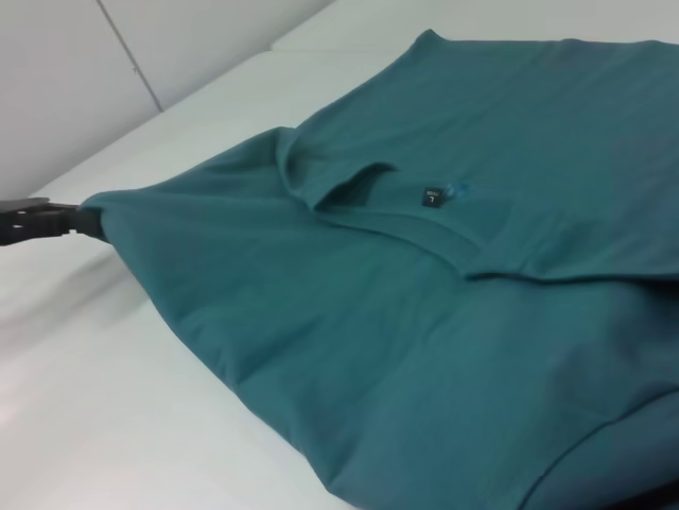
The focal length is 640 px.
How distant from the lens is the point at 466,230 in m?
0.421

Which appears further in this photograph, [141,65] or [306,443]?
[141,65]

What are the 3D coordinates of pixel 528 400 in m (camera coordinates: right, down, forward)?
(0.082, 0.064, 0.289)

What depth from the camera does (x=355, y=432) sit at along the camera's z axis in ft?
1.040

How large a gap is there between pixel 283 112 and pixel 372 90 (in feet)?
0.406

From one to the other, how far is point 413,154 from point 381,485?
0.309 metres

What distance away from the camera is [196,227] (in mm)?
490

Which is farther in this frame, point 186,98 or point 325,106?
point 186,98

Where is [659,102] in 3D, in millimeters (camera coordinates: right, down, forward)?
(221, -109, 457)

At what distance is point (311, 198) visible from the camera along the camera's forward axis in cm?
50.0

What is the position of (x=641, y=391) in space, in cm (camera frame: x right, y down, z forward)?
(12.7, 5.7, 27.8)

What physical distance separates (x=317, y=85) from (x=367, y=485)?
0.564 metres

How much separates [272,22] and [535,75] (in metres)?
0.549

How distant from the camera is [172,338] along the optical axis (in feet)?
1.512

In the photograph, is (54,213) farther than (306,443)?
Yes

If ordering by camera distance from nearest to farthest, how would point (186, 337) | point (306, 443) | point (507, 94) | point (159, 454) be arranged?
1. point (306, 443)
2. point (159, 454)
3. point (186, 337)
4. point (507, 94)

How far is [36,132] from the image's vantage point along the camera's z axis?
0.838m

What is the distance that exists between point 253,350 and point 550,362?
0.176 metres

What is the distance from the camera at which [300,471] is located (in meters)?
0.324

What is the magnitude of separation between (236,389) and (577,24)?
0.480m

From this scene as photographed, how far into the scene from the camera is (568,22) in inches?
24.88

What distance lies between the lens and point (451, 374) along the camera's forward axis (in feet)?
1.049

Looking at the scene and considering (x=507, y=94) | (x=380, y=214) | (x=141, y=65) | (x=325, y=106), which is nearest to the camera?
(x=380, y=214)
